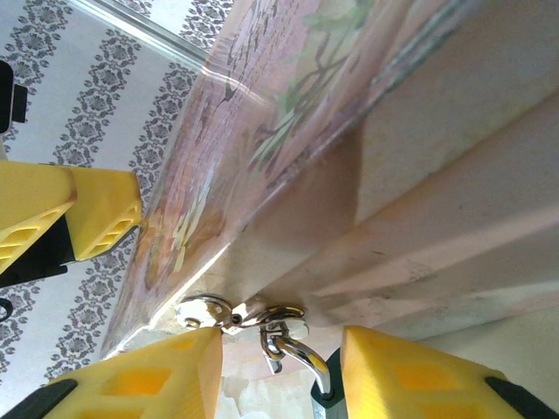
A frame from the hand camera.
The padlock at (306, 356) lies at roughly 0.100 m from the camera.
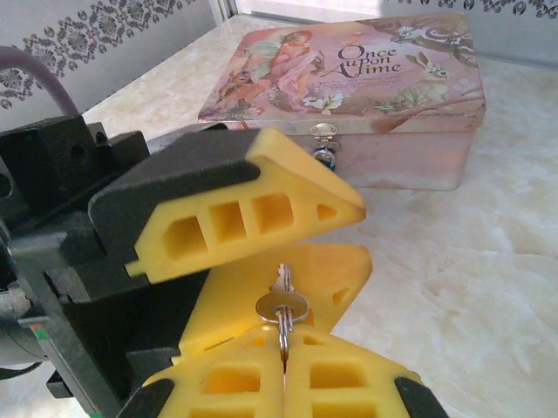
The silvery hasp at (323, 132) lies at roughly 0.292 m from the camera.
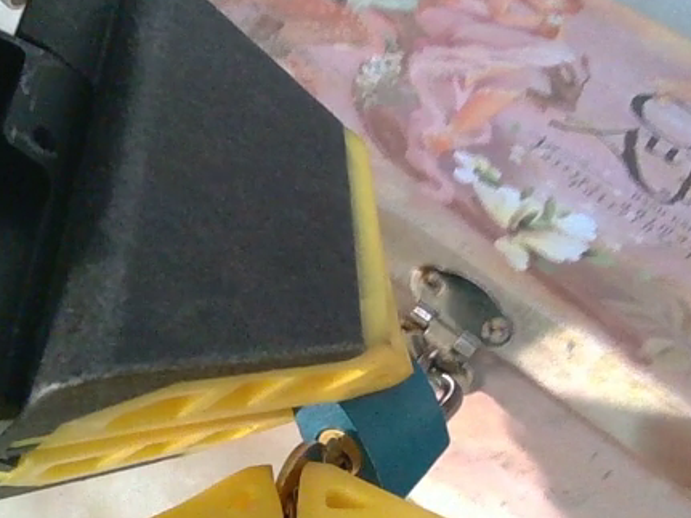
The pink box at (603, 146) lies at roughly 0.172 m from the camera.
